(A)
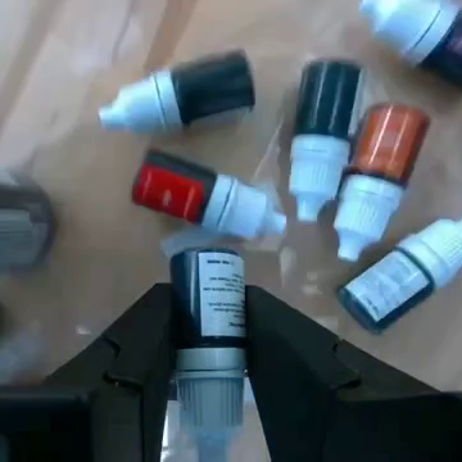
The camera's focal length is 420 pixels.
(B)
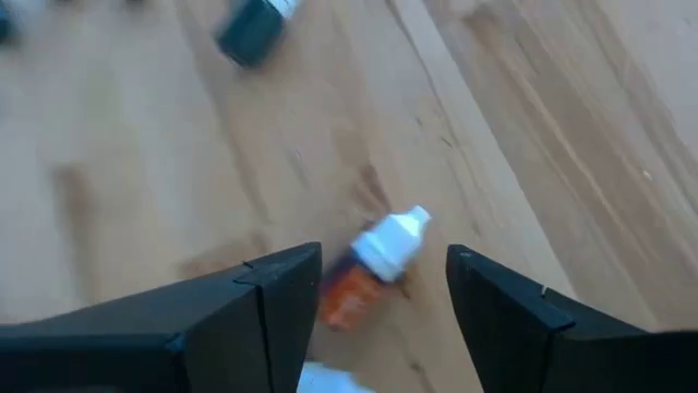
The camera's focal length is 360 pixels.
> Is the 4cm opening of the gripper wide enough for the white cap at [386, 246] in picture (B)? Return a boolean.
True
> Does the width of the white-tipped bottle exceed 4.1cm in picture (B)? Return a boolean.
False
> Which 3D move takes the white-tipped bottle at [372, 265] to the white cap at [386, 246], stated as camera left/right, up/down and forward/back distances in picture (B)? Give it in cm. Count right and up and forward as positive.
+0.4, +0.6, +0.1
